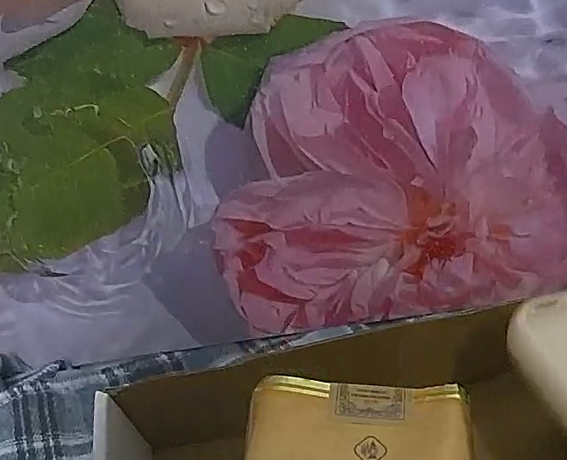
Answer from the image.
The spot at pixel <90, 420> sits 180 mm from the camera.
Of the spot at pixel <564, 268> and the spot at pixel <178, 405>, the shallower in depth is the spot at pixel <178, 405>.
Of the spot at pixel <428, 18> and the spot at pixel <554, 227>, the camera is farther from the spot at pixel <554, 227>.
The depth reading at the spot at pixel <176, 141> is 179 mm.
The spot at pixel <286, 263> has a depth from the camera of 201 mm.
